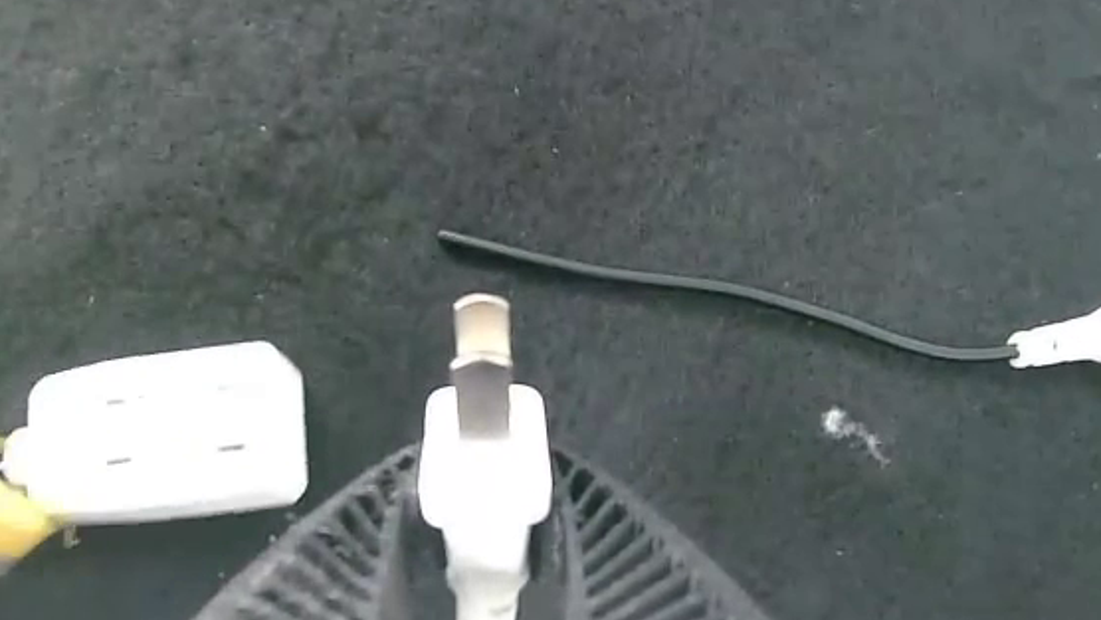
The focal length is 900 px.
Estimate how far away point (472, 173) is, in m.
0.207
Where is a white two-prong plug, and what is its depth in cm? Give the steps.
Location: (482, 456)
Edge pixels: (418, 485), (551, 485)
Size in pixels = 551 - 418 = 133 px
True size: about 1.7 cm
Distance = focal length * true size / size in pixels = 900 * 1.7 / 133 = 11.5 cm
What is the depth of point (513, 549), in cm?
11.8
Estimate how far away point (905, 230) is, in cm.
20.5
